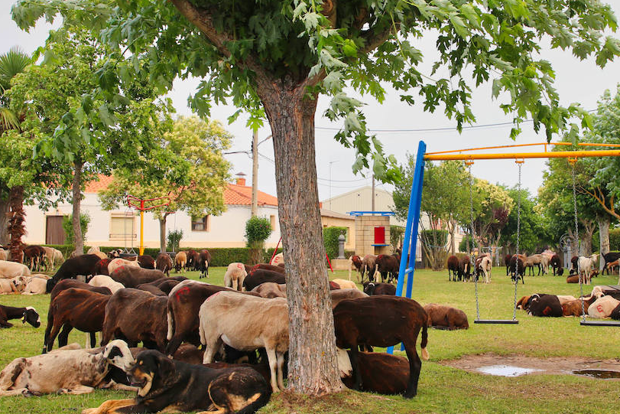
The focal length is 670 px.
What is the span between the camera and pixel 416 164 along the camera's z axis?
907 cm

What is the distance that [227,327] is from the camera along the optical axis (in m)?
7.03

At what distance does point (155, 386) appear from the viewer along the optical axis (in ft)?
20.0

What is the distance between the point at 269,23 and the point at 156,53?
4.94ft

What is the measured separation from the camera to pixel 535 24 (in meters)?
5.99

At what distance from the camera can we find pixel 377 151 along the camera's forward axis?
17.2 ft

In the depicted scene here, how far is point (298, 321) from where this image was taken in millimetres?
6517

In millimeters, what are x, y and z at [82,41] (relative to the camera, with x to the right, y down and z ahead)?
(-7388, -5382, 21896)

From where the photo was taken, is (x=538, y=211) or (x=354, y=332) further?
(x=538, y=211)

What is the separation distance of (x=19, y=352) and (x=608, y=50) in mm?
8133

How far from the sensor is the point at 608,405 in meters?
6.41

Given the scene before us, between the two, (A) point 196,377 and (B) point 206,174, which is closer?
(A) point 196,377

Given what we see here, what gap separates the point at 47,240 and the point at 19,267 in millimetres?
26077

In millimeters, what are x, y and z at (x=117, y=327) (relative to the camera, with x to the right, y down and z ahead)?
(-2212, 1374, 7937)

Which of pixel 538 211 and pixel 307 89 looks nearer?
pixel 307 89

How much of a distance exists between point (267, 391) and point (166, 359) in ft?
3.14

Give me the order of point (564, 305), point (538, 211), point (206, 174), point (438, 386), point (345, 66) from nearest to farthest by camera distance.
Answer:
point (345, 66) → point (438, 386) → point (564, 305) → point (206, 174) → point (538, 211)

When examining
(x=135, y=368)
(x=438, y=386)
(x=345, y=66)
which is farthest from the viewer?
(x=438, y=386)

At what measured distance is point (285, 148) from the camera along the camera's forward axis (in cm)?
668

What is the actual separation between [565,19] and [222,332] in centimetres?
467

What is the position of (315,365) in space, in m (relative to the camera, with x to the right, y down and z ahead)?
(0.06, 1.50, 6.47)

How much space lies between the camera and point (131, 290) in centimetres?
832

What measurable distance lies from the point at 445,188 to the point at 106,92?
102ft
